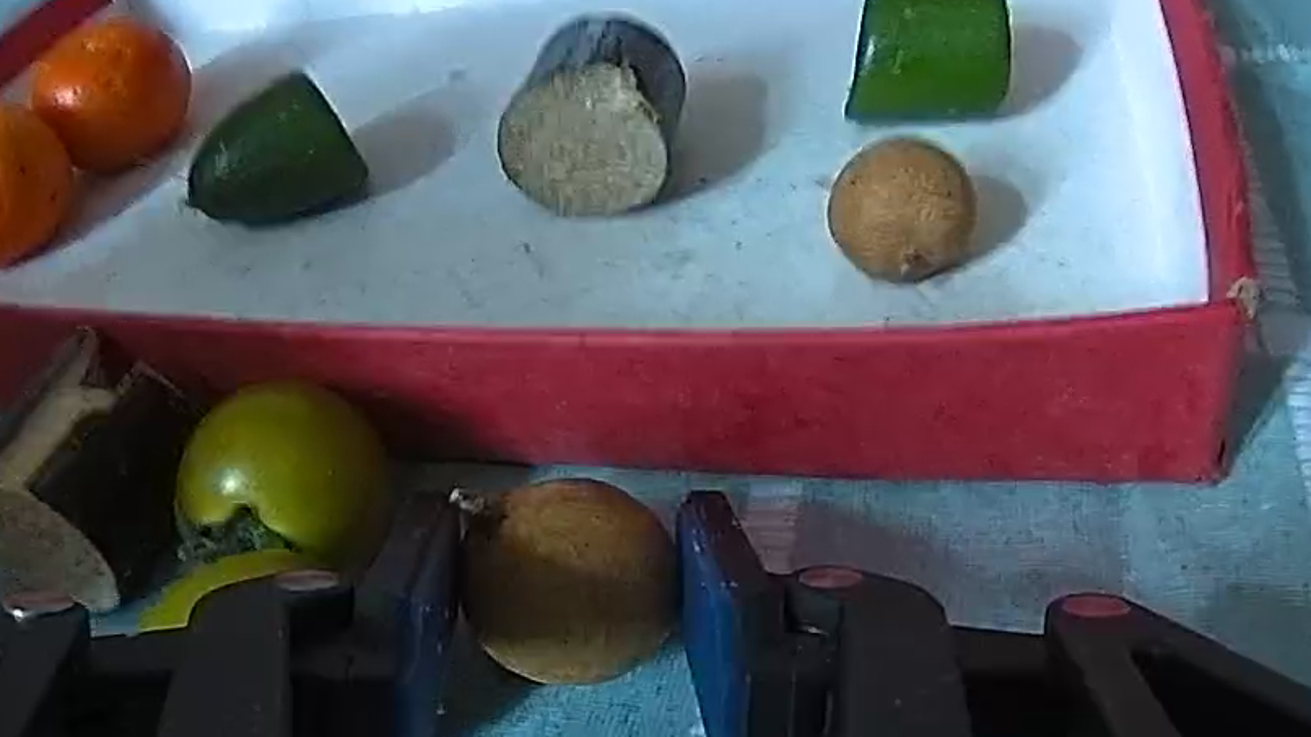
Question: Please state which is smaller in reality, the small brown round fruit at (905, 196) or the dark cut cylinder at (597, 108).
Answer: The small brown round fruit

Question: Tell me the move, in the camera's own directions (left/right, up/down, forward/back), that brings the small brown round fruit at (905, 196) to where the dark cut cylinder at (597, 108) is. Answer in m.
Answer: 0.052 m to the left, then 0.018 m up, then 0.031 m forward

